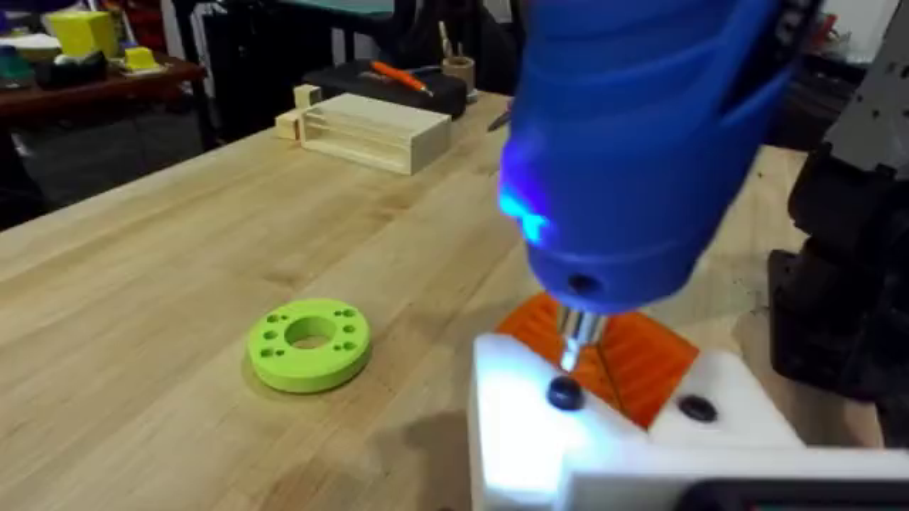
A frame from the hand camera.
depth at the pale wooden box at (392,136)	68.2 cm
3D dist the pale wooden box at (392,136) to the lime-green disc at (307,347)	36.8 cm
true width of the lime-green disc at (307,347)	8.7 cm
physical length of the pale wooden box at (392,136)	21.1 cm
